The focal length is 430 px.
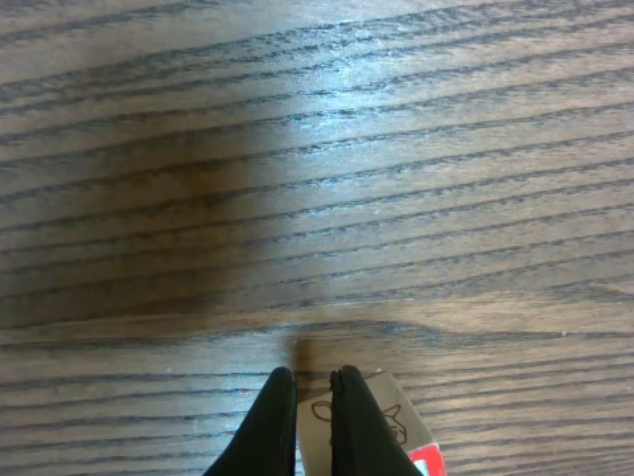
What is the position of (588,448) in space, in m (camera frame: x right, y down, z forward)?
(0.089, 0.069, 0.141)

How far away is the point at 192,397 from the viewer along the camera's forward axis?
0.11 m

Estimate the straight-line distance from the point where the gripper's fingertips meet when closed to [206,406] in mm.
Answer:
34

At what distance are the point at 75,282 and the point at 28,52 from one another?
0.169 feet

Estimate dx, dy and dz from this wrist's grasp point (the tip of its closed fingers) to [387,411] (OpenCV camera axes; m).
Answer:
(0.020, 0.008, 0.008)

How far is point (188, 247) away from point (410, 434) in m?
0.07

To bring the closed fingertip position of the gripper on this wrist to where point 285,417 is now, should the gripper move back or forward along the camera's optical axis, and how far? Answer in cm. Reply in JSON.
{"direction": "back", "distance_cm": 2.3}

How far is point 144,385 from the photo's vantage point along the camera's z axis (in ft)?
0.36

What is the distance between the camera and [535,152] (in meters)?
0.12

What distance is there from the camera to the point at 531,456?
0.450 ft

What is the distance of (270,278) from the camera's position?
0.11 meters

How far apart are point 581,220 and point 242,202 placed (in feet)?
0.31

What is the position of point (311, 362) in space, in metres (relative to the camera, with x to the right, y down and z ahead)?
(-0.002, 0.034, 0.116)

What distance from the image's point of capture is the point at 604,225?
0.12 metres

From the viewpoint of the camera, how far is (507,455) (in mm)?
135

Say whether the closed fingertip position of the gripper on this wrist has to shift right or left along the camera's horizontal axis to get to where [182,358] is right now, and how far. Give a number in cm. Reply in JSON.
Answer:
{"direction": "left", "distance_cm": 3.2}

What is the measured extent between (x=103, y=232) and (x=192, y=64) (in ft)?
0.14

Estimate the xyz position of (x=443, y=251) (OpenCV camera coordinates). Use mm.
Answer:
(34, 4, 117)

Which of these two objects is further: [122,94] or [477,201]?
[477,201]

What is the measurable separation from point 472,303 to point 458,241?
0.75 inches

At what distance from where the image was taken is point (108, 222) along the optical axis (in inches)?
3.92

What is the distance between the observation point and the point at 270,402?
0.07 metres

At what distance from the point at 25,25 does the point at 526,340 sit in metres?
0.15

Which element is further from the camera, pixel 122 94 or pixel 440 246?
pixel 440 246
